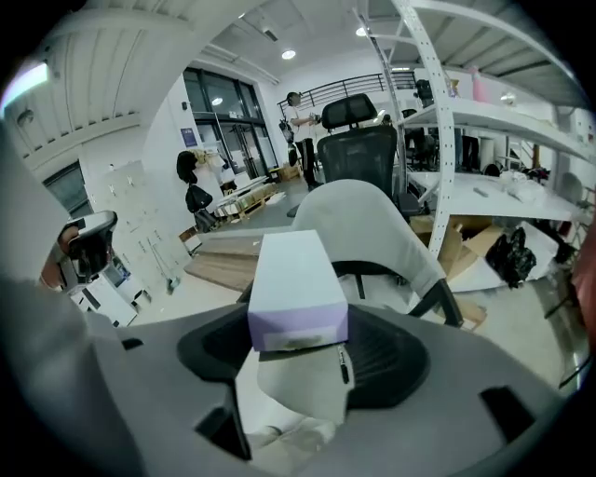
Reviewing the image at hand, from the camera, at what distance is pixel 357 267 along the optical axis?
0.59 m

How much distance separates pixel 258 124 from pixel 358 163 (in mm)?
5921

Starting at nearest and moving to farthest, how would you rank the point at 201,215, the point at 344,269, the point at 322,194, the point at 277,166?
1. the point at 322,194
2. the point at 344,269
3. the point at 201,215
4. the point at 277,166

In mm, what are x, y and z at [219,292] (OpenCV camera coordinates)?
(-810, 583, 1294)

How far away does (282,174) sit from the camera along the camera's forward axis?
16.576 feet

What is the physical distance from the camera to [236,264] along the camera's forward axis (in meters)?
1.47

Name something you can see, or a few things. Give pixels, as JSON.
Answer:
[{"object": "pen", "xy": [343, 365]}, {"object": "box", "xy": [295, 279]}]

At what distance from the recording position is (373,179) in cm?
74.0

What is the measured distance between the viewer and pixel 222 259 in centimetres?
165.0

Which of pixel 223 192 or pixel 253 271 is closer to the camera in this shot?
pixel 253 271

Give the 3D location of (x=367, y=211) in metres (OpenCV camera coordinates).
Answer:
(0.193, -0.066, 0.358)

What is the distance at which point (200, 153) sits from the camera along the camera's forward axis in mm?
2171

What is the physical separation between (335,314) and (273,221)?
170.9cm

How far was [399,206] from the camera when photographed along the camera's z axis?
474 mm

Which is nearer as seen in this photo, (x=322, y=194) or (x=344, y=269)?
(x=322, y=194)

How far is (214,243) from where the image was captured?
1974 mm

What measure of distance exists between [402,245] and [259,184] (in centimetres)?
297.3

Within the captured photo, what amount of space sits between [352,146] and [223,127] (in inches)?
179.78
